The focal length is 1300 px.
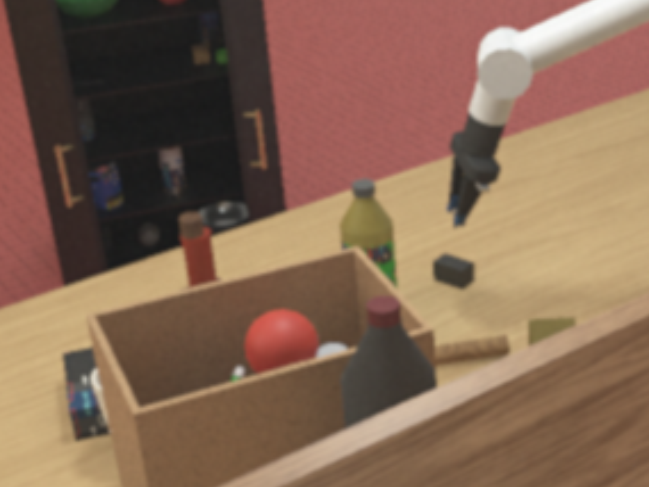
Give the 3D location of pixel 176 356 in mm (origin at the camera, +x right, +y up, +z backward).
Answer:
(-158, -121, -1416)

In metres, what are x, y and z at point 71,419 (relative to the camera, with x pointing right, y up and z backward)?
(-0.289, -0.204, -1.531)

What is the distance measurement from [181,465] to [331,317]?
0.974ft

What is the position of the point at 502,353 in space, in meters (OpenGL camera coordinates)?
(0.222, -0.138, -1.616)

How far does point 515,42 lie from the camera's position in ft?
4.909

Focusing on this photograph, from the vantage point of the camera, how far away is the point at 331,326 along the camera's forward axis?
1472 mm

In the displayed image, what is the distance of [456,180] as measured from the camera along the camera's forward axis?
1.624 m

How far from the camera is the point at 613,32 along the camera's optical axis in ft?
4.830

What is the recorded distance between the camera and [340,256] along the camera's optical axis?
143.8 centimetres

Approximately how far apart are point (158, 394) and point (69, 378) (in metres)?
0.201

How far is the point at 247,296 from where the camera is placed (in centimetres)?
141.7

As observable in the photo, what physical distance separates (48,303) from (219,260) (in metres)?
0.245

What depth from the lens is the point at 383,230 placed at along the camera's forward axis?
1.674 meters

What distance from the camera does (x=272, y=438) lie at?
1264 millimetres

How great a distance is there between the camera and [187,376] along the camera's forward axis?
143.2cm
